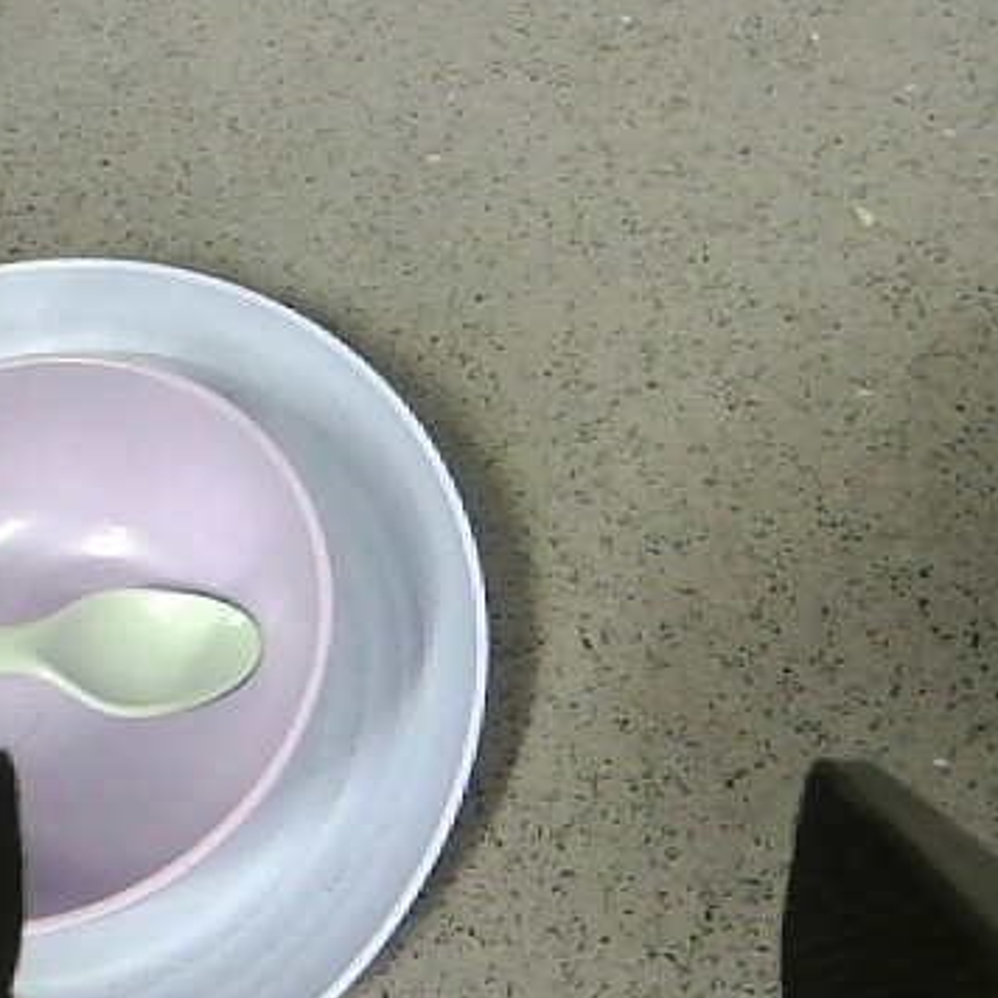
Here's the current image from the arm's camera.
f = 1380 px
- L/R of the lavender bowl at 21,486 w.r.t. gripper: left
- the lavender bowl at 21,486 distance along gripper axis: 24 centimeters
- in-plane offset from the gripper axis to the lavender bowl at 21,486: left 10 centimeters, down 5 centimeters
